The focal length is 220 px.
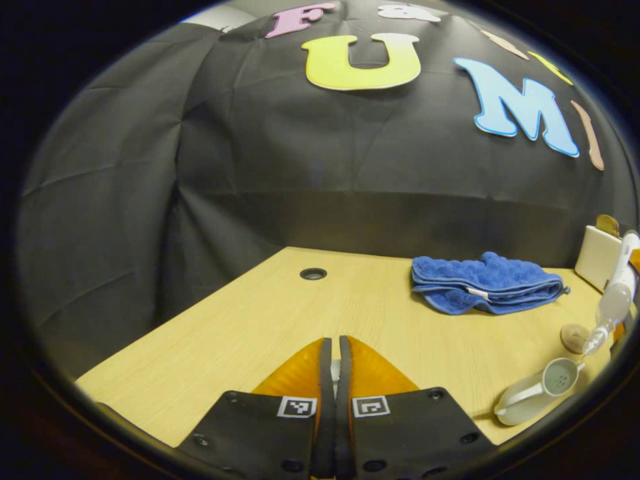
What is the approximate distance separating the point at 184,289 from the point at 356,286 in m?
0.65

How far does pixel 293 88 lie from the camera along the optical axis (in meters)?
0.46

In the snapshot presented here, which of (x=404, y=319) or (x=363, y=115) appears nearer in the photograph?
(x=404, y=319)

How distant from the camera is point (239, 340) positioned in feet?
0.83

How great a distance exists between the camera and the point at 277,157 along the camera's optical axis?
1.762ft

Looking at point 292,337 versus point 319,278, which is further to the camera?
point 319,278

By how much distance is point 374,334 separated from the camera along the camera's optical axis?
10.59 inches

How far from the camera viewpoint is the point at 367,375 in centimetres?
8.3

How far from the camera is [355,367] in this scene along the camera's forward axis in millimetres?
91

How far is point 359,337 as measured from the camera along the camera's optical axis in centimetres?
26.6

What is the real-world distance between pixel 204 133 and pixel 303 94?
35.3 cm

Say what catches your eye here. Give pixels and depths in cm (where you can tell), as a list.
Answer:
- round wooden coaster [573,337]
- teapot [523,399]
- water bottle [615,297]
- folded blue towel [487,283]: 30.2 cm
- cream-coloured box [599,256]

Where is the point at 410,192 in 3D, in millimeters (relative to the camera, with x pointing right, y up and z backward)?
(211, 130, -460)

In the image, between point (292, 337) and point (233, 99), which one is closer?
point (292, 337)

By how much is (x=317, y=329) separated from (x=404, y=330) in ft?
0.42

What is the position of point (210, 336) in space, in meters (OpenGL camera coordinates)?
(-0.163, -0.157, -0.252)

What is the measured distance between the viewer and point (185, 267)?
0.67 m

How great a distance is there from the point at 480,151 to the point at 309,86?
0.49 m
